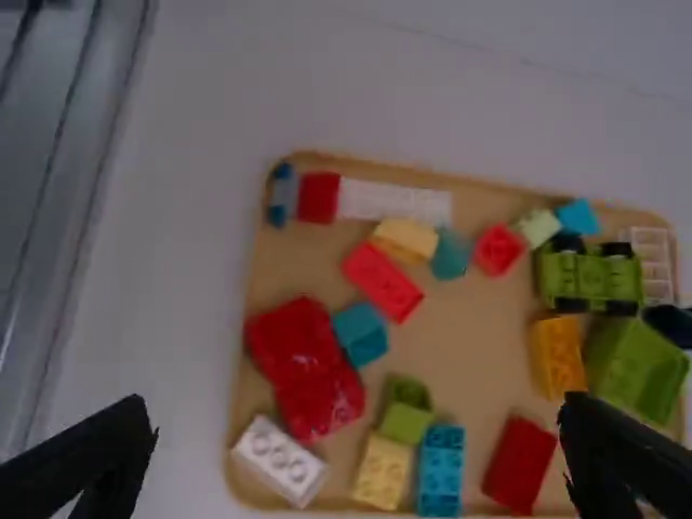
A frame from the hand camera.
**Question:** How distant is the orange block at x=559, y=356 from the yellow block at x=383, y=469?
a. 0.165 m b. 0.308 m
**Answer:** a

**Question:** How far from the camera would you say the surface at x=319, y=170 is?
a. 0.341 m b. 0.163 m
**Answer:** a

**Question:** How far does the orange block at x=559, y=356 lie from the point of view of this shot?
a. 0.151 m b. 0.336 m c. 0.101 m d. 0.226 m
**Answer:** b

**Question:** Am I right that the white block at x=278, y=461 is closer to the camera than the tray at x=477, y=362, or not?
a. No b. Yes
**Answer:** b

